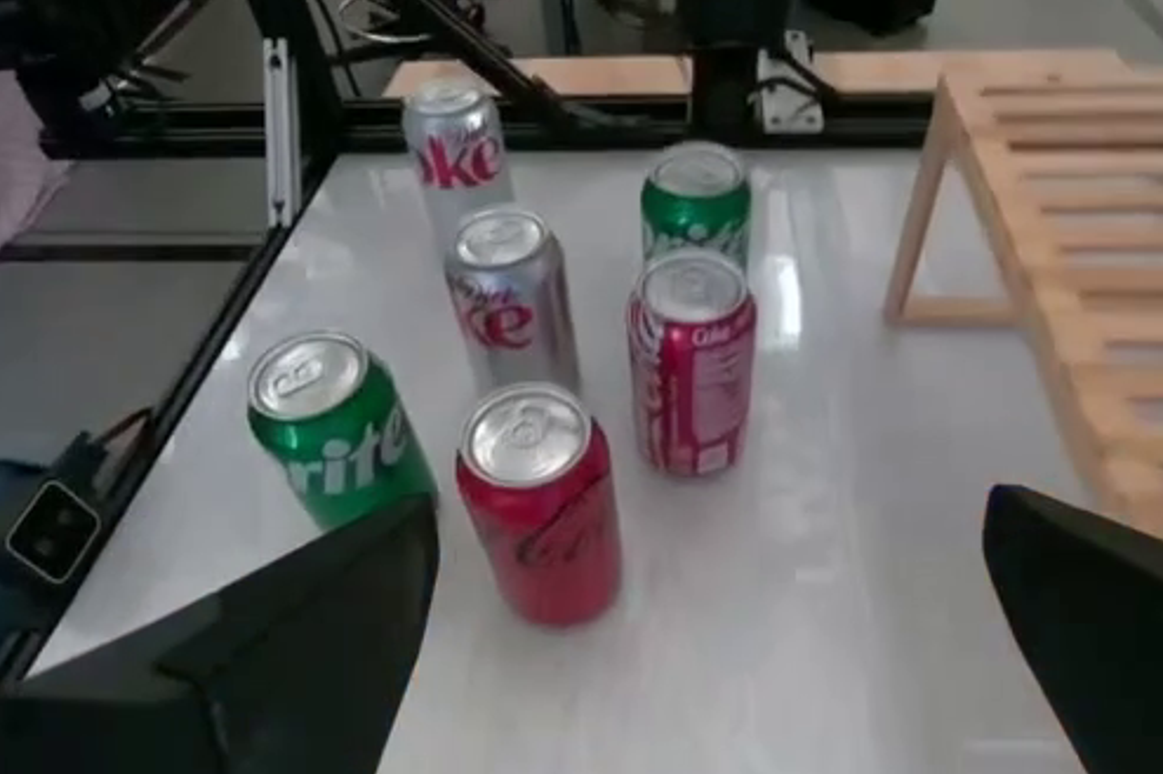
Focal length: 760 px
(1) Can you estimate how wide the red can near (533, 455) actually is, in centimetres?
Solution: That'd be about 6.1 cm.
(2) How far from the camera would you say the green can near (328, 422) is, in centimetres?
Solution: 33.3 cm, roughly.
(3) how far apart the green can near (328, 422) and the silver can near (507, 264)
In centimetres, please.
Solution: Straight line: 12.1 cm.
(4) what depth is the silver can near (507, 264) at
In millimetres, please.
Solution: The silver can near (507, 264) sits about 392 mm away.
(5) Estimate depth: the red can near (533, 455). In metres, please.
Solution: 0.309 m.
